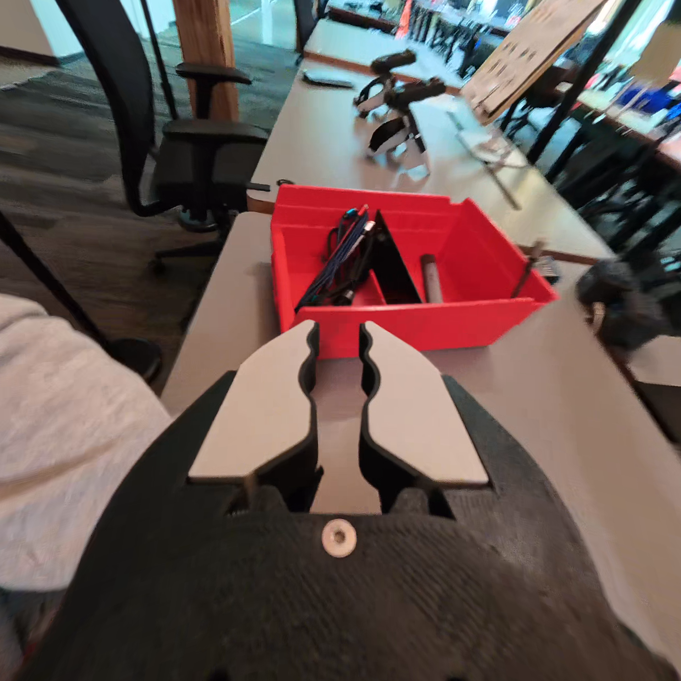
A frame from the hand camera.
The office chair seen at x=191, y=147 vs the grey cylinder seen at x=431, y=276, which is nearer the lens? the grey cylinder
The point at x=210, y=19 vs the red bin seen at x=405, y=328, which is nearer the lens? the red bin seen at x=405, y=328
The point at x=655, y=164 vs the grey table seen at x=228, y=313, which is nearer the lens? the grey table seen at x=228, y=313
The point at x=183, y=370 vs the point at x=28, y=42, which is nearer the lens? the point at x=183, y=370
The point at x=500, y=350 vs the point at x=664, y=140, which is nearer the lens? the point at x=500, y=350
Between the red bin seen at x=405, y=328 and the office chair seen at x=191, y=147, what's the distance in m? 0.749 m
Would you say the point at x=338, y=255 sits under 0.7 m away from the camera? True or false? true
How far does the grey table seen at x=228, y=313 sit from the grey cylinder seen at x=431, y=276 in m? 0.300 m
